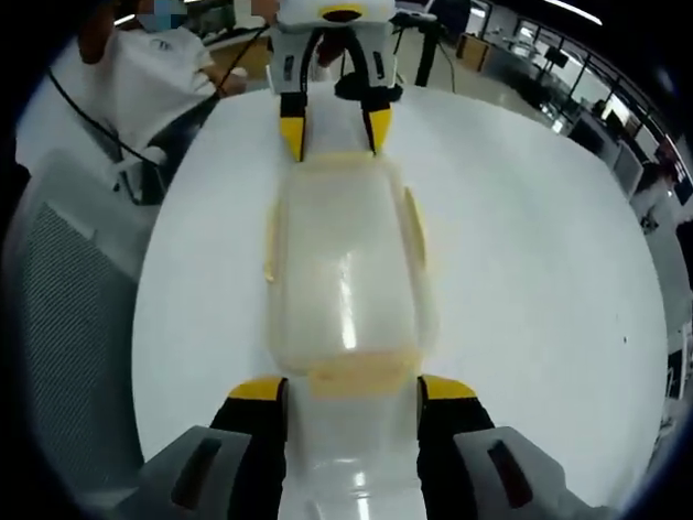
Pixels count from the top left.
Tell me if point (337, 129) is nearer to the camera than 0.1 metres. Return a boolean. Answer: false
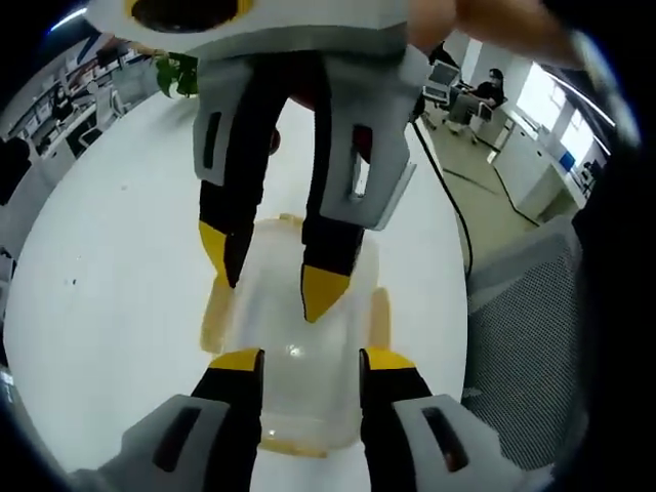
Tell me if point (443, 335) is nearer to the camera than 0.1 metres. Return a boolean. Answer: false
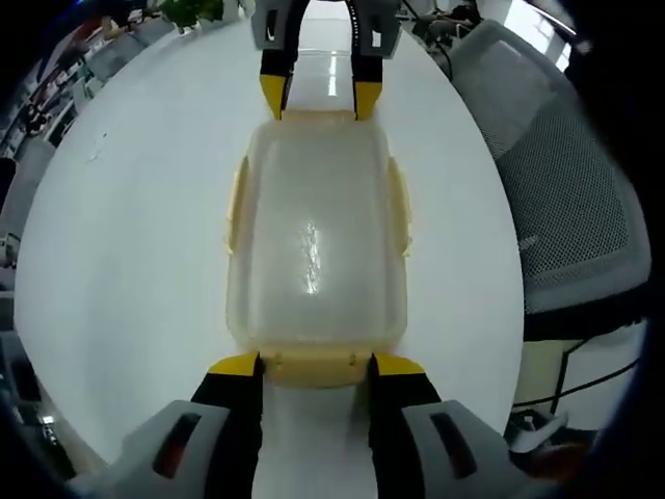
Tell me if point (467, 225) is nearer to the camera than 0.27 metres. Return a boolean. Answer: true
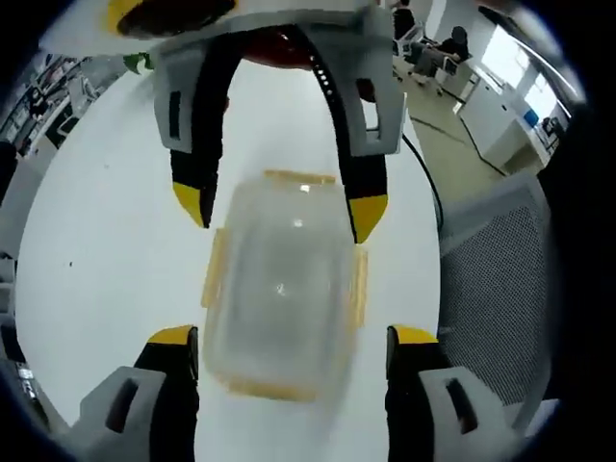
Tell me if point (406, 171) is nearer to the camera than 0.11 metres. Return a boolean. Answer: false
